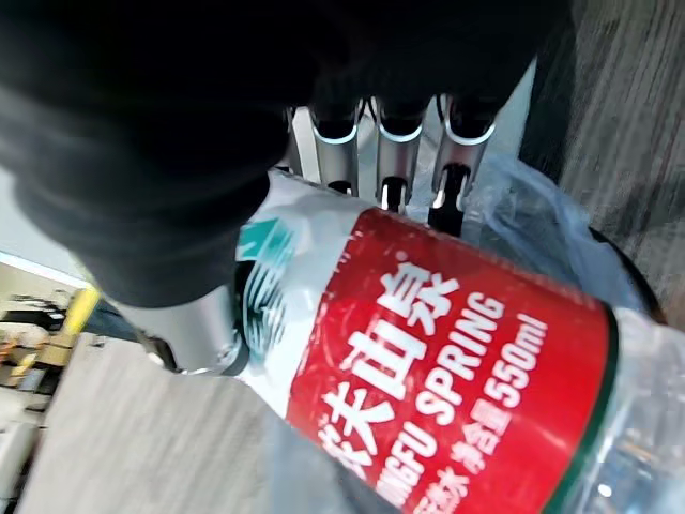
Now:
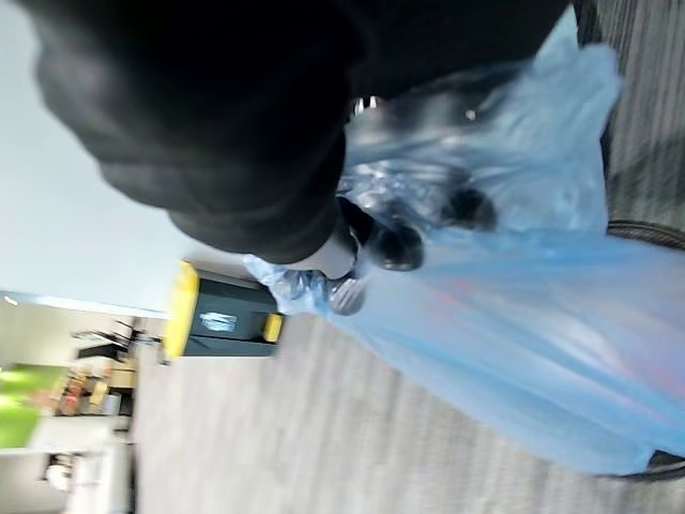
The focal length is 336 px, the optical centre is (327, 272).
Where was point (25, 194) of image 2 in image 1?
out of view
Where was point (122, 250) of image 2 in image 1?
hidden
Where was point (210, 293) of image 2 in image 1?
hidden
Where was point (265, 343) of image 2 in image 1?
hidden
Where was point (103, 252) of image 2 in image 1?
hidden
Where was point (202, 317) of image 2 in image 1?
hidden
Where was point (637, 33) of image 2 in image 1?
[610, 62]
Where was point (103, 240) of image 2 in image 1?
hidden
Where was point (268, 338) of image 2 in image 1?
hidden
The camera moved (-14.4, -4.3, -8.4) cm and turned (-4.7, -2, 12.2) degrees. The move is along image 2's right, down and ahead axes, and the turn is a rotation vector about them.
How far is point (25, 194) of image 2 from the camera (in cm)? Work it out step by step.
In image 1: out of view, so can't triangulate
Depth by eye ≈ 115.1 cm
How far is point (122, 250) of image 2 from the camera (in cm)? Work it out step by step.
In image 1: hidden, so can't triangulate
Depth by eye ≈ 133.2 cm
